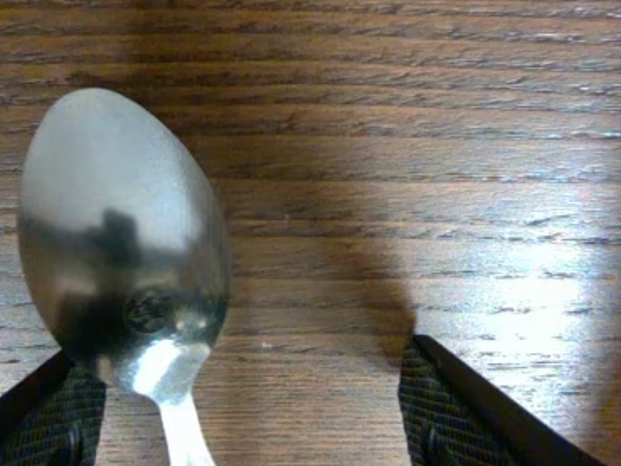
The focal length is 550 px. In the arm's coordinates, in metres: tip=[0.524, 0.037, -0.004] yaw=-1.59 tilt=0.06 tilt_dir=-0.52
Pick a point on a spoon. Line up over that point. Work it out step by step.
Spoon: pixel (122, 221)
Where the gripper would land: (250, 354)
Error right in the picture ≈ -0.018 m
Error up in the picture ≈ 0.033 m
Picture right, in the arm's axes = (cos(yaw), sin(yaw)) = (cos(-1.59), sin(-1.59)) = (-0.019, -1.000)
Picture up, in the arm's axes = (-sin(yaw), cos(yaw)) = (1.000, -0.019)
Move = error right × picture right + error up × picture up = -0.018 × (-0.019, -1.000) + 0.033 × (1.000, -0.019) = (0.033, 0.017) m
New position = tip + move = (0.524, 0.037) + (0.033, 0.017) = (0.557, 0.054) m
Distance to move = √(0.033² + 0.017²) = 0.037 m
Lined up already (within 0.02 m)? 0.037 ≥ 0.02, so no
